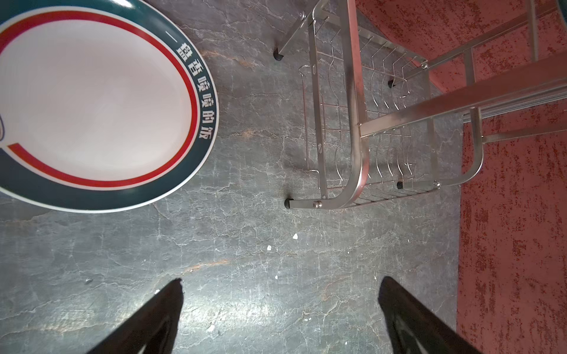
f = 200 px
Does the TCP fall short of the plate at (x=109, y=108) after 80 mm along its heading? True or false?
true
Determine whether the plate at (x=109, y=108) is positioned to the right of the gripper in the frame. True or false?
false
